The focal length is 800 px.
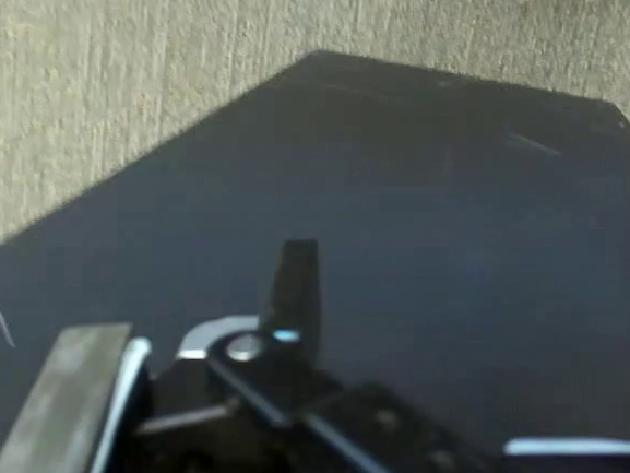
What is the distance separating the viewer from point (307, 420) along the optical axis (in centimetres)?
9.4

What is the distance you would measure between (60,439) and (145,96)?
3.129 feet

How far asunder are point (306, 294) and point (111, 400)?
0.133 feet

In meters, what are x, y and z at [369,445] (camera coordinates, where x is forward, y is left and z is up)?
(0.088, -0.006, -0.023)

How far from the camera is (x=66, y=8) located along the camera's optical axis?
1.00 meters

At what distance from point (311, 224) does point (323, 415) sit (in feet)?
0.87

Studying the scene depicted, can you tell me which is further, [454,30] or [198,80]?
[198,80]

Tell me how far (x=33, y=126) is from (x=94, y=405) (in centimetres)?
102.6

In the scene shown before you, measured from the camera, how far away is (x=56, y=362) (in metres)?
0.11

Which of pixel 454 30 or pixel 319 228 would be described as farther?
pixel 454 30

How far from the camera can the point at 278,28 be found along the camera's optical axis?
949mm

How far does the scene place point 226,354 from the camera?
116 millimetres

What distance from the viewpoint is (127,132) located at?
103.8 centimetres

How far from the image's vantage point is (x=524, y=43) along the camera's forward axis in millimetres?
889

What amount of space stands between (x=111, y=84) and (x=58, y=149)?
0.12 metres

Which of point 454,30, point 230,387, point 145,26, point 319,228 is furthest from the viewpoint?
point 145,26

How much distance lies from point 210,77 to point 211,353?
2.968 ft

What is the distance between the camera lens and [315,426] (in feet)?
0.30

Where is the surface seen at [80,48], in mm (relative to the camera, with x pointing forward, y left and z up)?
(1013, 287, 233)

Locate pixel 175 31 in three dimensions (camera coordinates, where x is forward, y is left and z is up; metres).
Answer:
(0.979, 0.167, 0.249)

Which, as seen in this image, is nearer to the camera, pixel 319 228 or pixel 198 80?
pixel 319 228

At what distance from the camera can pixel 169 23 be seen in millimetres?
977

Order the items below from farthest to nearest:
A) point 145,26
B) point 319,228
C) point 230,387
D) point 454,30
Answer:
point 145,26
point 454,30
point 319,228
point 230,387
